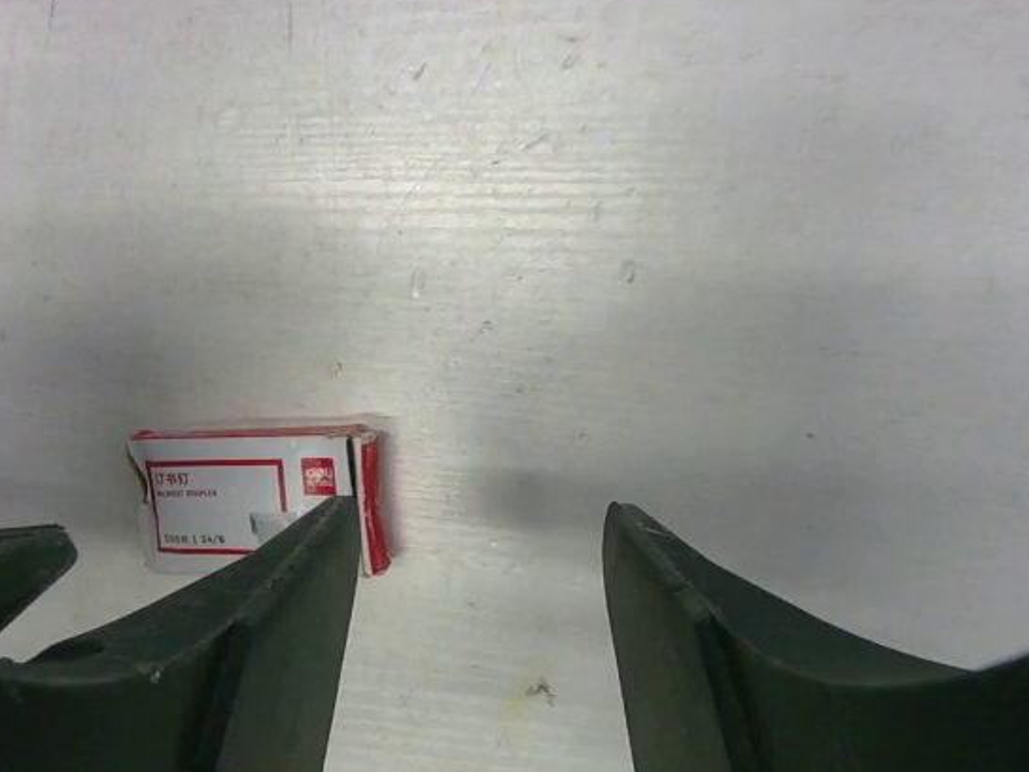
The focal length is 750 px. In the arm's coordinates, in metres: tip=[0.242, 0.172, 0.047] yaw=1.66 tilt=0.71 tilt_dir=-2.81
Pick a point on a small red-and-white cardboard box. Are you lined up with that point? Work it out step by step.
Small red-and-white cardboard box: pixel (222, 487)
Where the gripper would land, going straight down: (516, 465)
Error right in the picture ≈ -0.077 m
Error up in the picture ≈ -0.007 m
Picture right, in the arm's axes = (cos(yaw), sin(yaw)) = (cos(1.66), sin(1.66)) = (-0.089, 0.996)
Picture up, in the arm's axes = (-sin(yaw), cos(yaw)) = (-0.996, -0.089)
Move = error right × picture right + error up × picture up = -0.077 × (-0.089, 0.996) + (-0.007) × (-0.996, -0.089) = (0.014, -0.076) m
Target = tip + move = (0.242, 0.172) + (0.014, -0.076) = (0.256, 0.096) m
Length of the move = √(0.014² + (-0.076)²) = 0.077 m
Lined up (within 0.02 m)? 0.077 ≥ 0.02, so no
